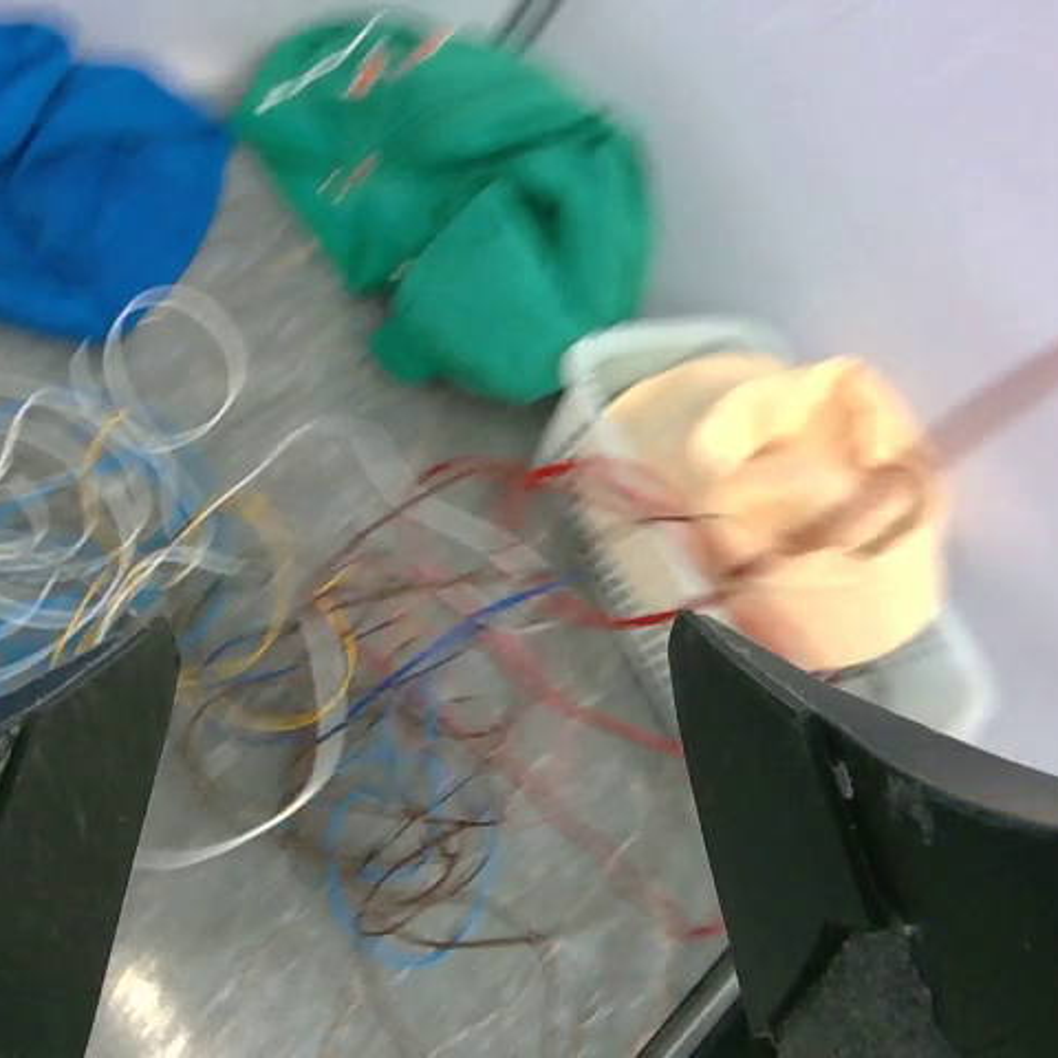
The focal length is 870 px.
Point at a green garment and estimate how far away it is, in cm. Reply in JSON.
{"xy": [470, 192], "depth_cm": 60.3}
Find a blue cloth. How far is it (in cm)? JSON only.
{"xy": [62, 177], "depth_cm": 51.9}
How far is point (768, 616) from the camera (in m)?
0.57
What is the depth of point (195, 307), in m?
0.55
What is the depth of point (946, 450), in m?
0.64
